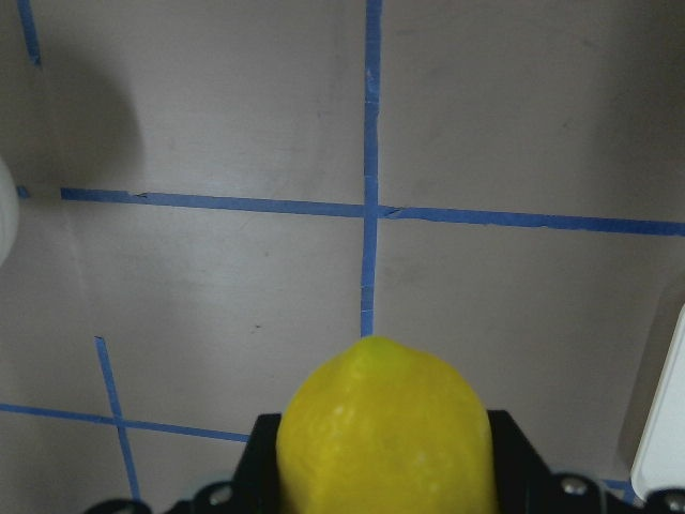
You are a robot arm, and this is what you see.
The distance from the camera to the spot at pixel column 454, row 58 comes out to 311 mm.
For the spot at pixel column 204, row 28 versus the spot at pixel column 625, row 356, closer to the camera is the spot at pixel column 204, row 28.
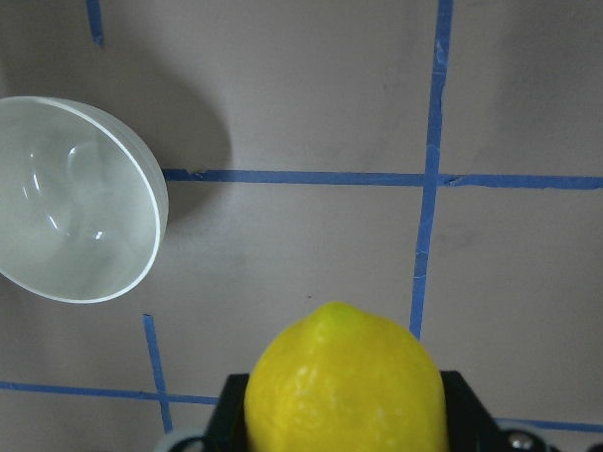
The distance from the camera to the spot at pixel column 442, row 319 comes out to 395 mm.
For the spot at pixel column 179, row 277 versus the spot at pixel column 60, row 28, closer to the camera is the spot at pixel column 60, row 28.
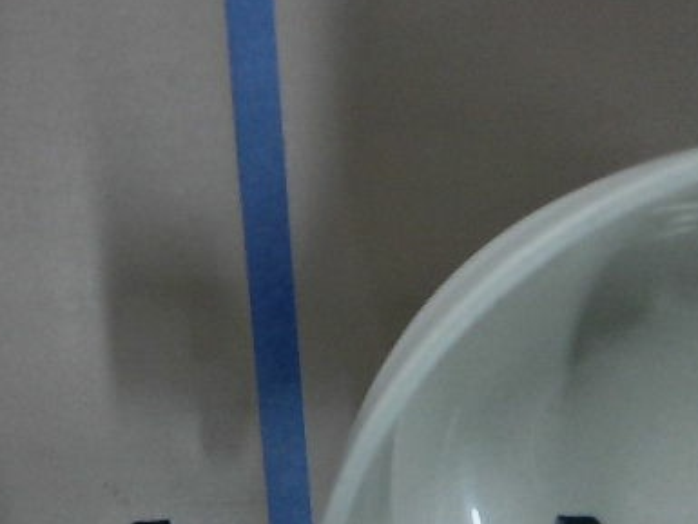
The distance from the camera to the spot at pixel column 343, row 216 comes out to 178 mm.
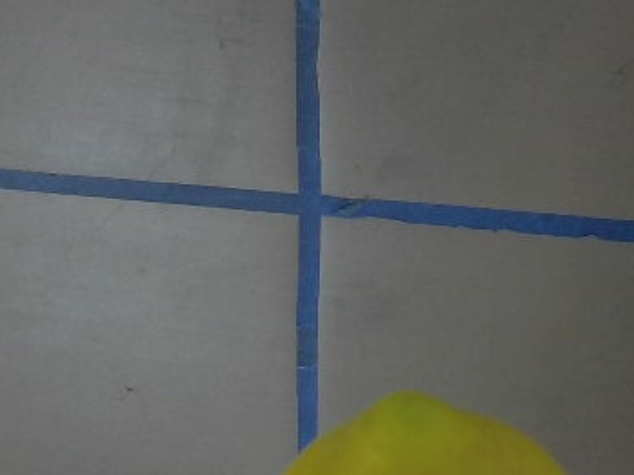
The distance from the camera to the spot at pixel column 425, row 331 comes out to 383 mm.
